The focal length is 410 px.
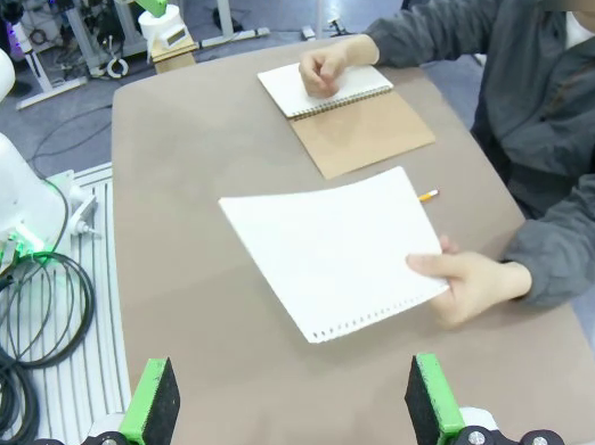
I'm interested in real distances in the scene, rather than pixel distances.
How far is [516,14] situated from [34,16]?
2991mm

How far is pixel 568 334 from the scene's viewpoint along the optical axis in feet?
1.529

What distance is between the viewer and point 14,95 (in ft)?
7.424

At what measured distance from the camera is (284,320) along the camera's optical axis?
0.495 meters

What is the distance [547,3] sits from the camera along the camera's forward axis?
1.617ft

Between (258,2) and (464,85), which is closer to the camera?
(464,85)

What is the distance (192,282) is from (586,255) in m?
0.514

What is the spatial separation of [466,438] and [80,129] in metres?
2.337

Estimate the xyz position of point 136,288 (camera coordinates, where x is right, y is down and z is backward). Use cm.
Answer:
(-21.7, 8.6, -52.2)

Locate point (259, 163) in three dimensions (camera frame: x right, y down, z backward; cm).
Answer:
(-5.9, -9.1, -63.1)

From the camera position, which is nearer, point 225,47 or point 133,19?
point 133,19

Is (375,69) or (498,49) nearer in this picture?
(498,49)

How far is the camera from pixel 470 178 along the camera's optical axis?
2.002 ft

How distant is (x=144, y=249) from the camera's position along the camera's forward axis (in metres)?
0.555

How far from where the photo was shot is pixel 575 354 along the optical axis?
44.9 cm

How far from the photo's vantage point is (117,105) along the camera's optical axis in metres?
0.729

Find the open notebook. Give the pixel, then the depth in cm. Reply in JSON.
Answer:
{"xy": [361, 122], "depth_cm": 67.3}

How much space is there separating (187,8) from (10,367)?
271.7 cm
